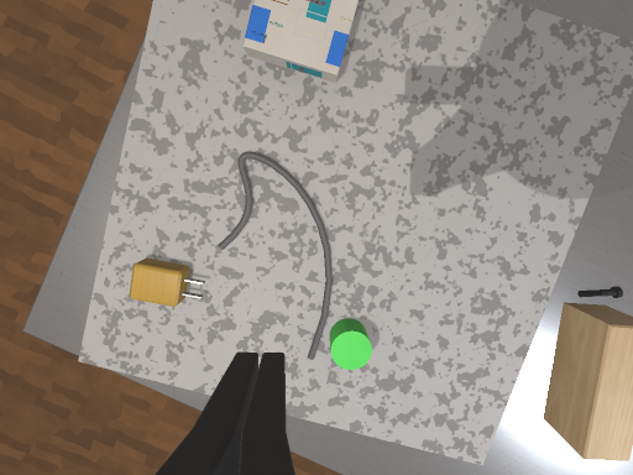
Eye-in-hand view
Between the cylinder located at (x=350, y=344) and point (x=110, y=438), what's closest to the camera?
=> The cylinder located at (x=350, y=344)
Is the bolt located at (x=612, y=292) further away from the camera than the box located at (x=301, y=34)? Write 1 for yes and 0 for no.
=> 1
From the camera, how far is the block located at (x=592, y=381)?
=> Approx. 0.295 metres
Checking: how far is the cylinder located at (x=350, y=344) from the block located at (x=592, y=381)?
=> Approx. 0.195 metres
